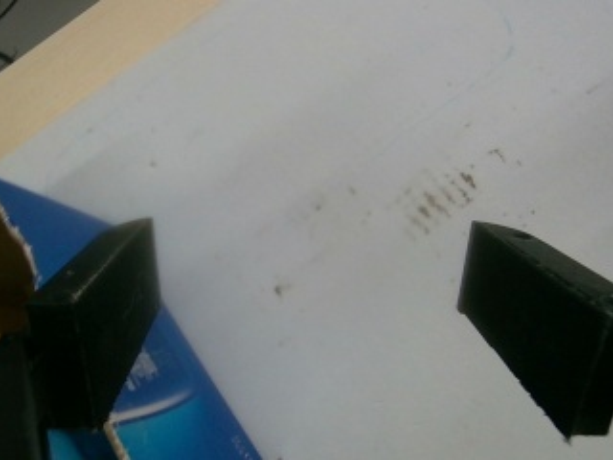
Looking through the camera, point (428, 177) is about 35cm away.
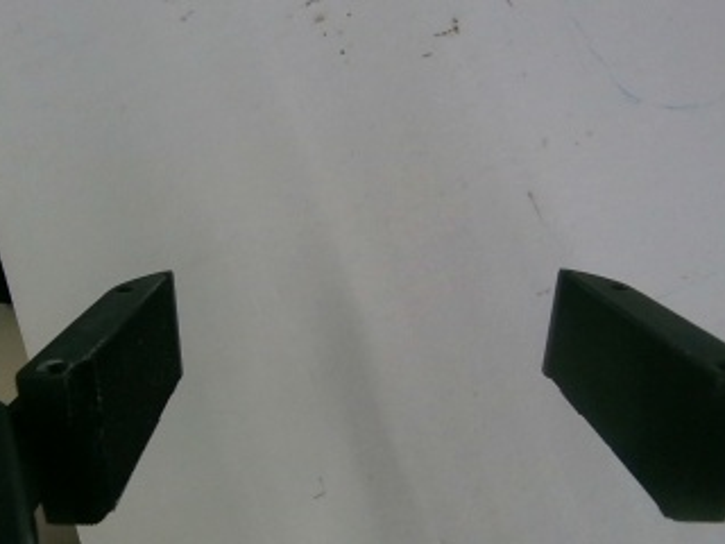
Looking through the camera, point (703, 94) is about 24cm away.
